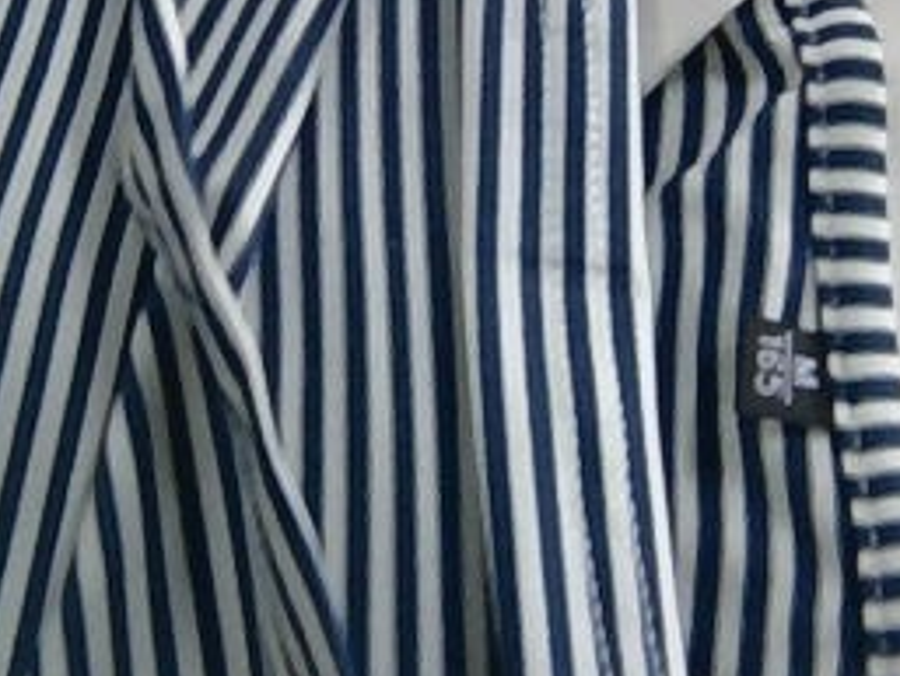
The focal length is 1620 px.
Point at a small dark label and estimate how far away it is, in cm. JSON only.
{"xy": [782, 359], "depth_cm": 22.1}
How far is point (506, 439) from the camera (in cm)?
21.1
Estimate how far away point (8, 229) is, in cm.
23.2
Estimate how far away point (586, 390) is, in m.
0.215
